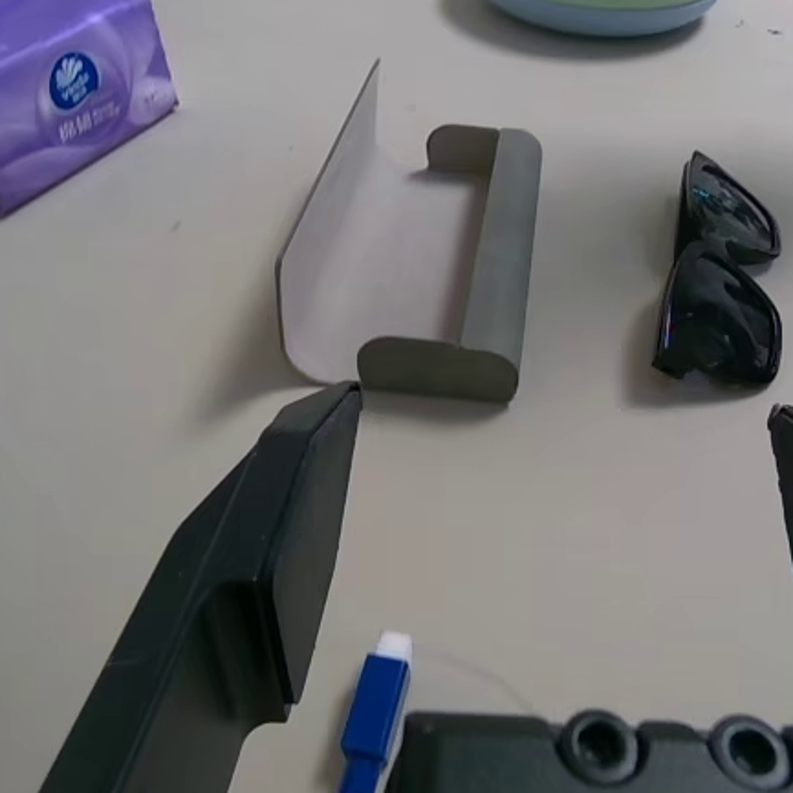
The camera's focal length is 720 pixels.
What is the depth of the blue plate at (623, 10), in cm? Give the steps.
Real span ≈ 14.7 cm
Endpoints: (489, 0), (701, 17)
Span in pixels = sqrt((701 - 489)^2 + (17 - 0)^2) = 213 px
Distance from the camera = focal length * real span / span in pixels = 720 * 14.7 / 213 = 49.7 cm
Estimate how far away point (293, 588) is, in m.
0.09
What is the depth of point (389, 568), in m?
0.22
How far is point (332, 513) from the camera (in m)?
0.11
